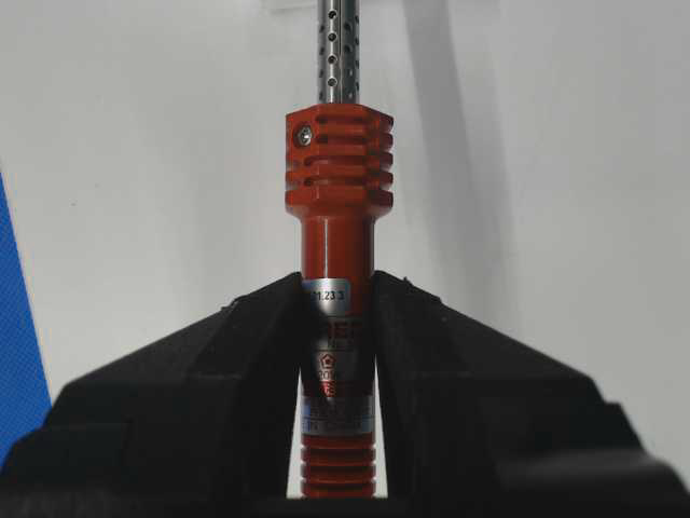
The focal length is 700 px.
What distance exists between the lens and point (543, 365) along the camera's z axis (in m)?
0.09

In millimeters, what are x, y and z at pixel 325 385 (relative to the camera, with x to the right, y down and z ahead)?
(-3, 25, 150)

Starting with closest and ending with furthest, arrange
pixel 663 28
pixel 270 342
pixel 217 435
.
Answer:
pixel 217 435 < pixel 270 342 < pixel 663 28

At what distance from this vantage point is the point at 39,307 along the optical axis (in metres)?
0.21

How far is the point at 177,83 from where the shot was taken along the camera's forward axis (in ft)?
0.67

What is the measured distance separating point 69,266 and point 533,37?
15.4 cm

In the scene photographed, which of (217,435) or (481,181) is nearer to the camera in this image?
(217,435)

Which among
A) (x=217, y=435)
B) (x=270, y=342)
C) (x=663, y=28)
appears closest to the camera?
(x=217, y=435)

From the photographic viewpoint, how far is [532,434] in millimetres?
74

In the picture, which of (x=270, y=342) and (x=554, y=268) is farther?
(x=554, y=268)

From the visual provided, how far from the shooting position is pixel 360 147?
152 millimetres

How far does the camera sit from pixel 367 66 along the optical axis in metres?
0.20

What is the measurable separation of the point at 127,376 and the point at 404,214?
0.14 metres

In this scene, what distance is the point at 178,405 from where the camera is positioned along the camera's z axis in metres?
0.08

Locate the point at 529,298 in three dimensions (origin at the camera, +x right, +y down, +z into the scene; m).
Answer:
(0.058, 0.009, 0.216)

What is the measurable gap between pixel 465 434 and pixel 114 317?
0.16 metres

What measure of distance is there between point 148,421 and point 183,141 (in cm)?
14.4

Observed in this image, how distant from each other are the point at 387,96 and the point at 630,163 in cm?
7.6

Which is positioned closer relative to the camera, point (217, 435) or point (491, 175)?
point (217, 435)

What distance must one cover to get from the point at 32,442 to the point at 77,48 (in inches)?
6.27

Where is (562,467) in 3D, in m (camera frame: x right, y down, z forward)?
(0.022, 0.020, 0.069)

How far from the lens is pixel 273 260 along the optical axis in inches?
8.38

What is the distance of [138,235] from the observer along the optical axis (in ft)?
0.69
